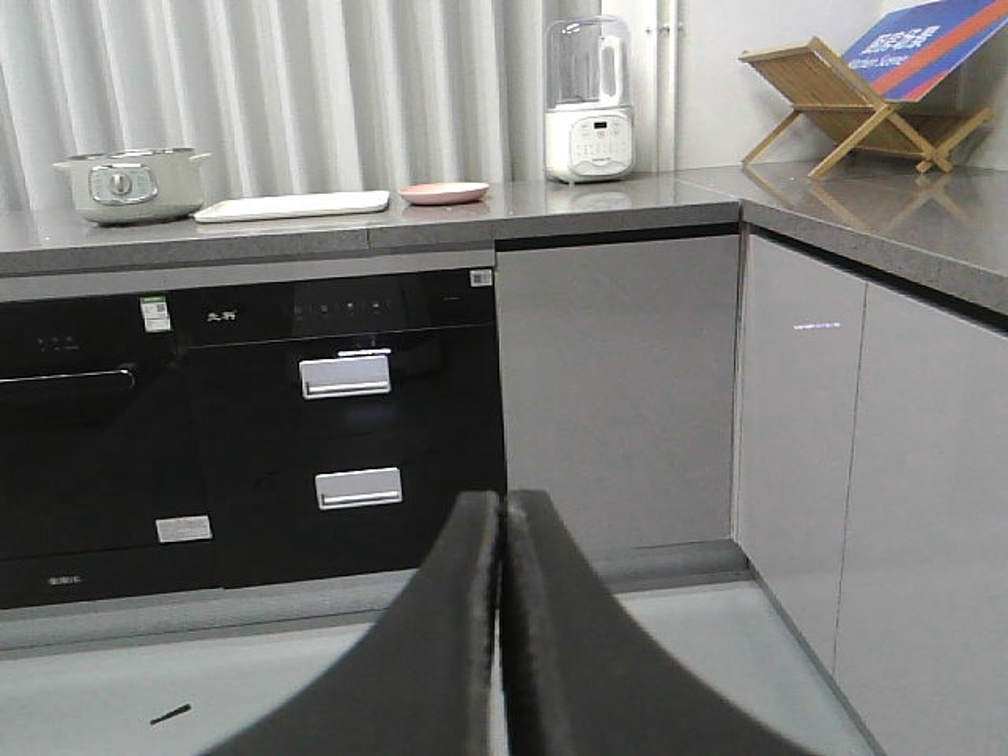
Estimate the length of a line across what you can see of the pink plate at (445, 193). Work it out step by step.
Physical size ≈ 18.4 cm
Edges: (399, 193), (484, 193)
Size in pixels = 484 - 399 = 85 px
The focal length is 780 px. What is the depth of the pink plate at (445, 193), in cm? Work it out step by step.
Depth = focal length × physical size / size in pixels = 780 × 18.4 / 85 = 168.8 cm
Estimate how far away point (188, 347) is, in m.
1.452
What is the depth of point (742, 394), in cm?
154.7
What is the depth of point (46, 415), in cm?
146.6
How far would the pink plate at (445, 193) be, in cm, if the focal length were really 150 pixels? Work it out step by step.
Depth = focal length × physical size / size in pixels = 150 × 18.4 / 85 = 32.5 cm
